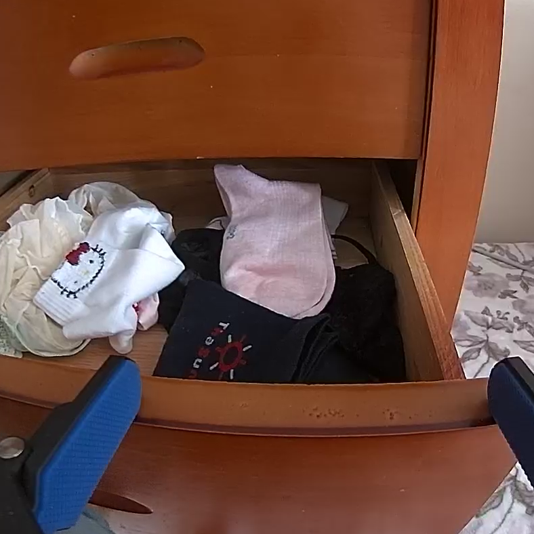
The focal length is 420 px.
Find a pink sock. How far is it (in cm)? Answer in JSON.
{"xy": [274, 259], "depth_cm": 29.2}
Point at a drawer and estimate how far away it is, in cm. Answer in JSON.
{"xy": [282, 45], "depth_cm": 24.0}
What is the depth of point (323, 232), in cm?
31.1
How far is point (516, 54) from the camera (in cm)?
55.0
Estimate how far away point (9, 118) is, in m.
0.257
